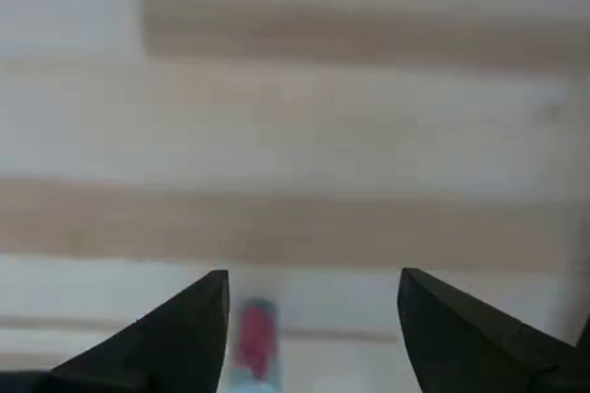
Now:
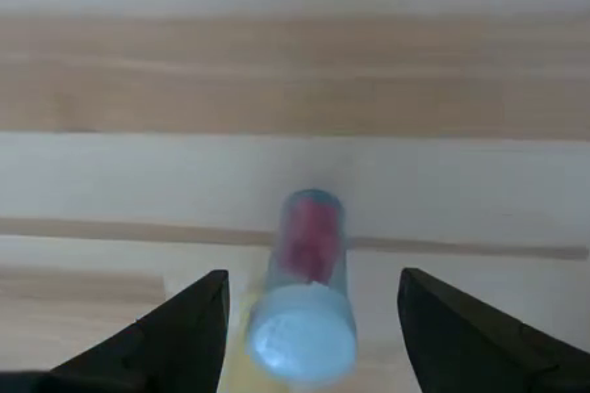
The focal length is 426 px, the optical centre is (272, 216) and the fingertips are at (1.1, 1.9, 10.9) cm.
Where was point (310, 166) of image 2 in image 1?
[255, 281]
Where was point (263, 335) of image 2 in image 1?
out of view
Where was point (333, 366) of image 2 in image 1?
out of view
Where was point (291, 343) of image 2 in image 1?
out of view
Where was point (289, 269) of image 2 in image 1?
[240, 365]
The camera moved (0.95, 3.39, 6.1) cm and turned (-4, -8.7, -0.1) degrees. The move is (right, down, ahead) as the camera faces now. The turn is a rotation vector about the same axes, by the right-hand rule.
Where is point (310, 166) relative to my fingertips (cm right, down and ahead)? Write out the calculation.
In image 1: (255, 281)
Lens distortion: small
With the camera's turn undone = (255, 281) rotated by (4, 8.7, 0.1) degrees = (320, 251)
Disparity in y = 251 - 166 = 85 px
Pixels from centre = 251 - 216 = 35 px
Depth = (focal length · move down - pixels from centre · move ahead) / disparity = (426 · 3.39 - 35 · 6.1) / 85 = (1444.14 - 213.5) / 85 = 1230.64 / 85 = 14.5 cm
Right of the camera = (x - centre x) · depth / focal length = (310 - 272) · 14.5 / 426 = 1.3 cm
Down from the camera = (y - centre y) · depth / focal length = (166 - 216) · 14.5 / 426 = -1.7 cm
Offset = (right, down, depth) - fingertips = (1.3, -1.7, 14.5) - (1.1, 1.9, 10.9) = (0.2, -3.6, 3.6) cm
Between the fingers? no
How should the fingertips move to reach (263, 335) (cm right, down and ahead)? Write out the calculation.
In image 1: out of view, so can't triangulate
Depth by eye ≈ 9.8 cm
Right of the camera = (x - centre x) · depth / focal length = (263 - 272) · 9.8 / 426 = -0.2 cm
Down from the camera = (y - centre y) · depth / focal length = (335 - 216) · 9.8 / 426 = 2.7 cm
Offset = (right, down, depth) - fingertips = (-0.2, 2.7, 9.8) - (1.1, 1.9, 10.9) = (-1.3, 0.8, -1.1) cm
Between the fingers? yes
